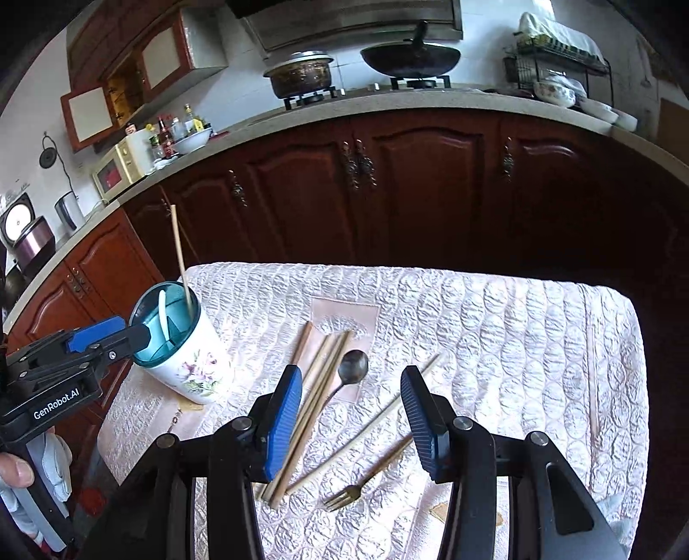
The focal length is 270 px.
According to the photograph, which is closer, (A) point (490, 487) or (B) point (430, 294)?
(A) point (490, 487)

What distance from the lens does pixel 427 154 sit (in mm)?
607

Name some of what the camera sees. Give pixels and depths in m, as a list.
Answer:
- metal spoon (351, 370): 0.305 m
- small fork (366, 478): 0.223 m
- white spoon (162, 312): 0.302 m
- single pale chopstick (380, 415): 0.269 m
- utensil holder (181, 344): 0.251 m
- quilted counter (516, 327): 0.273 m

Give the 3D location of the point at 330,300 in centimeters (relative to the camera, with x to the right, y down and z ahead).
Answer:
(-2.4, -0.9, 37.2)

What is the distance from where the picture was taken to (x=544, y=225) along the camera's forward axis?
63.6cm

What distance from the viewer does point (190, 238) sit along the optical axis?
0.994 metres

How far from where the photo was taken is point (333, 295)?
0.371 m

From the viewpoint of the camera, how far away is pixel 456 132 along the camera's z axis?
539 mm

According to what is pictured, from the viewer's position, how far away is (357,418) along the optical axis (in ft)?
0.893

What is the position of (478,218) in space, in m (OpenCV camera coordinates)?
(0.393, -0.265, 0.697)

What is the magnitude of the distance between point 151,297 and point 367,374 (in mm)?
311

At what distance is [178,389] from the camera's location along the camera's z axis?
277 mm

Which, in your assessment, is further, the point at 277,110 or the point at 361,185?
the point at 277,110

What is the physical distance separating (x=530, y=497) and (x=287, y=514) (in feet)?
0.827

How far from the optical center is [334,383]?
0.311 m

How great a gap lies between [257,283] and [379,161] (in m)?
0.492

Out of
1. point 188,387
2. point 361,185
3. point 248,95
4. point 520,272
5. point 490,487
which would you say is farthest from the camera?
point 248,95
